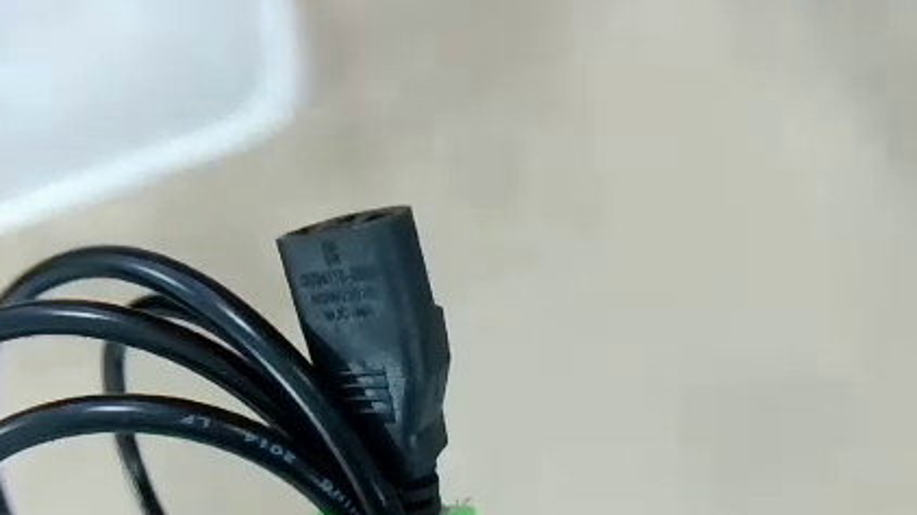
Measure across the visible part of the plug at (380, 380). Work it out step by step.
Actual size ≈ 2.2 cm
Edges: (332, 395), (449, 359)
Size in the image = √((449 - 332)² + (395 - 359)²) = 122 px
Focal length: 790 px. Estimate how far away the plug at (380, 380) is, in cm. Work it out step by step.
Depth = focal length × actual size / size in the image = 790 × 2.2 / 122 = 14.2 cm
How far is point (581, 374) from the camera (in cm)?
45.1
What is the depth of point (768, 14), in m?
0.385
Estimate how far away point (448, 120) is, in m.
0.423
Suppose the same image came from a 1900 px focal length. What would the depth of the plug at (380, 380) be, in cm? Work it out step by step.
Depth = focal length × actual size / size in the image = 1900 × 2.2 / 122 = 34.3 cm
